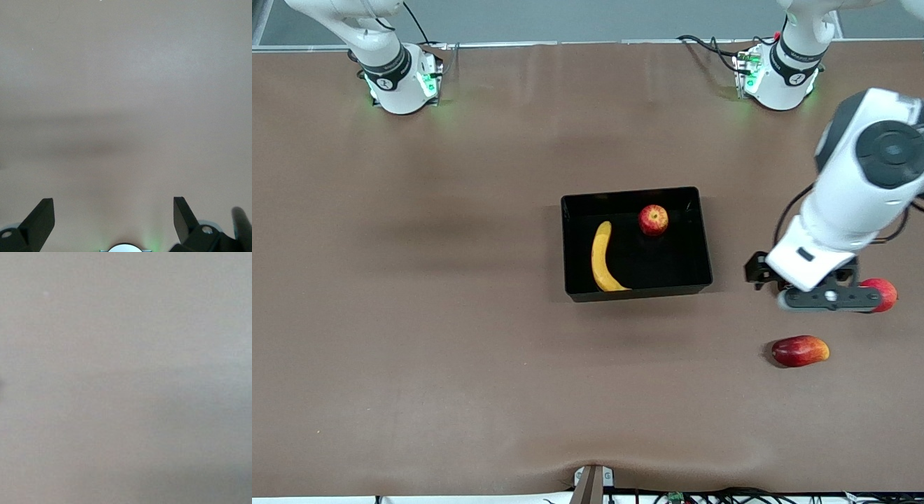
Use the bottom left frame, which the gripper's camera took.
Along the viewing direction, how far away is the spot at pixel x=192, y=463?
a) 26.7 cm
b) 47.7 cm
b) 47.7 cm

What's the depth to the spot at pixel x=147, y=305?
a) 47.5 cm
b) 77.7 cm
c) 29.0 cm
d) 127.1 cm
a) 47.5 cm

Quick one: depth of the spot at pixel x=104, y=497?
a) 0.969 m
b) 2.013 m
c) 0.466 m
c) 0.466 m

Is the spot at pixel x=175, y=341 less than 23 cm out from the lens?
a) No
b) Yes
a) No

